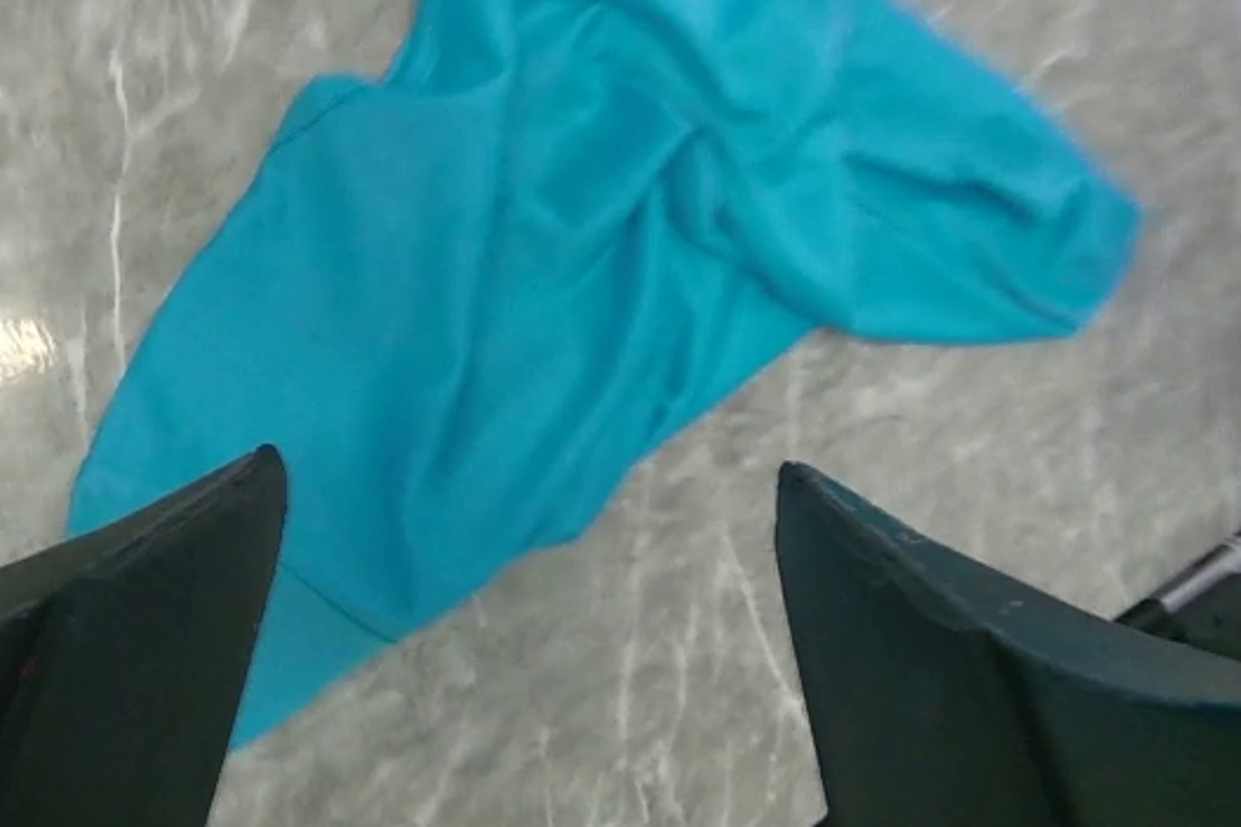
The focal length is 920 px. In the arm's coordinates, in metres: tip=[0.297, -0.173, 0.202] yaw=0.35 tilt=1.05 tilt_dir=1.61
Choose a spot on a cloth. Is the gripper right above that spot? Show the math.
Cloth: at (656, 146)
Where the gripper would land: (305, 463)
Offset right in the picture ≈ 0.133 m
Offset up in the picture ≈ 0.127 m
Picture right, in the arm's axes = (cos(yaw), sin(yaw)) = (cos(0.35), sin(0.35)) = (0.939, 0.343)
Picture up, in the arm's axes = (-sin(yaw), cos(yaw)) = (-0.343, 0.939)
Move = offset right × picture right + offset up × picture up = 0.133 × (0.939, 0.343) + 0.127 × (-0.343, 0.939) = (0.081, 0.165) m
New position = tip + move = (0.297, -0.173) + (0.081, 0.165) = (0.378, -0.008) m
Length of the move = √(0.081² + 0.165²) = 0.184 m
Lined up (within 0.02 m)? 0.184 ≥ 0.02, so no
